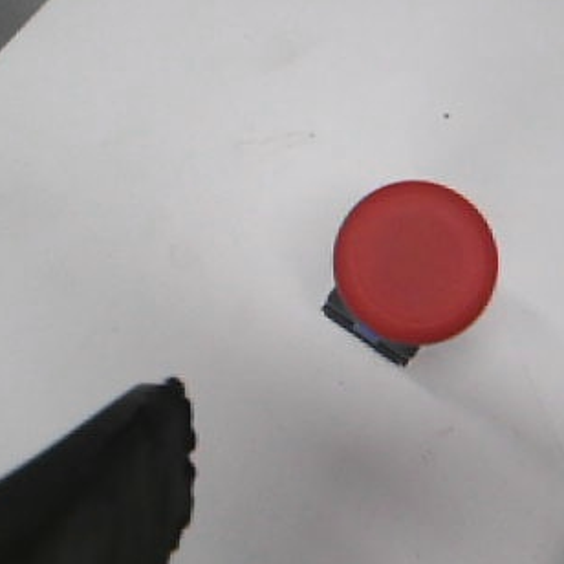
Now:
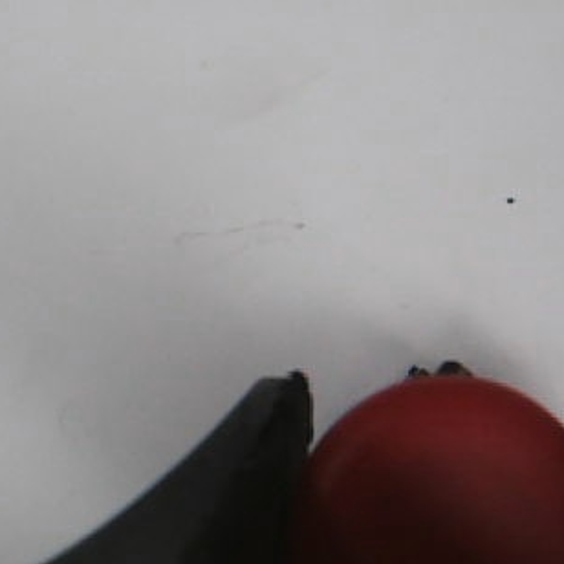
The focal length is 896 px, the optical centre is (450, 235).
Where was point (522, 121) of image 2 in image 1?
[453, 65]
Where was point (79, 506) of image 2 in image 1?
[184, 307]
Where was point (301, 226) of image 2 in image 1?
[312, 135]
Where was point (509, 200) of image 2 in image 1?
[446, 115]
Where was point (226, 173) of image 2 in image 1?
[263, 104]
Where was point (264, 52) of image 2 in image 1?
[284, 27]
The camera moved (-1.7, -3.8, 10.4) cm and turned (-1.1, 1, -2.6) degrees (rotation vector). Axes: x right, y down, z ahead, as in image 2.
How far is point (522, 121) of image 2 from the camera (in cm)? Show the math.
Same point in image 1: (453, 65)
Lens distortion: small
With the camera's turn undone = (453, 65) rotated by (1.1, -1, 2.6) degrees = (445, 47)
Disparity in x = 445 - 522 = -77 px
Pixels from centre = 445 - 450 = -5 px
Depth = (focal length · move right - pixels from centre · move ahead) / disparity = (896 · (-1.7) - (-5) · 10.4) / (-77) = (-1523.2 - (-52)) / (-77) = -1471.2 / (-77) = 19.1 cm
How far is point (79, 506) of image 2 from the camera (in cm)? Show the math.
Same point in image 1: (184, 307)
Lens distortion: small
With the camera's turn undone = (184, 307) rotated by (1.1, -1, 2.6) degrees = (165, 278)
Disparity in y = 278 - 506 = -228 px
Pixels from centre = 278 - 235 = 43 px
Depth = (focal length · move down - pixels from centre · move ahead) / disparity = (896 · (-3.8) - 43 · 10.4) / (-228) = (-3404.8 - 447.2) / (-228) = -3852 / (-228) = 16.9 cm
